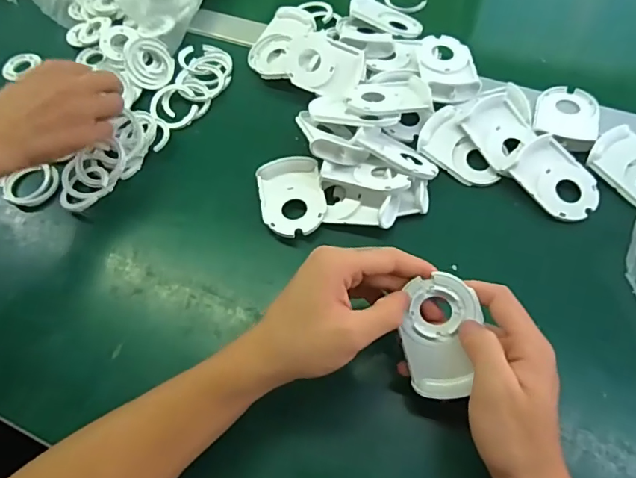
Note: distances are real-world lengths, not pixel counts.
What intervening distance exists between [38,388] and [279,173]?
0.275 meters

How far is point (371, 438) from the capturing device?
0.350 m

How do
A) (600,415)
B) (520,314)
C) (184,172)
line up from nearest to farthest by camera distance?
1. (520,314)
2. (600,415)
3. (184,172)

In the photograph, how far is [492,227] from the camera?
0.441 m

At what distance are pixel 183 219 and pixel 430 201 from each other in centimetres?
23.4

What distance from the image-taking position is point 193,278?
0.430 meters

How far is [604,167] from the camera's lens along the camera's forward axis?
441 millimetres

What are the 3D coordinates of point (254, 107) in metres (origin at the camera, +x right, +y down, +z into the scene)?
(-0.072, -0.148, 0.550)

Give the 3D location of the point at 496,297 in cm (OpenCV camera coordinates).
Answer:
(11.6, 3.8, 31.7)

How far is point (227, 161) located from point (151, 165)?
7.7cm

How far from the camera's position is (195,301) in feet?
1.361

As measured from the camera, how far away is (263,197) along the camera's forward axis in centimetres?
45.1

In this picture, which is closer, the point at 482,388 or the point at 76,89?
the point at 482,388

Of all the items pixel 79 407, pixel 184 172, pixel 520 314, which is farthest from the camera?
pixel 184 172

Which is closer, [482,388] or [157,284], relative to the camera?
[482,388]

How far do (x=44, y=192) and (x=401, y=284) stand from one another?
1.233 feet

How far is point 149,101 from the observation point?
1.752 ft

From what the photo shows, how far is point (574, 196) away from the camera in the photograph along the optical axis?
0.433 meters

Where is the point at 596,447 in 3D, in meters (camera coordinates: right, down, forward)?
(0.194, 0.145, 0.339)

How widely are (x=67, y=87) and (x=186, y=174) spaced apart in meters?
0.129

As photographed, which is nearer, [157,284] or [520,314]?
[520,314]

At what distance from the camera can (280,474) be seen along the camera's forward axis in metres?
0.343

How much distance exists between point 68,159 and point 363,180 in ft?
0.976
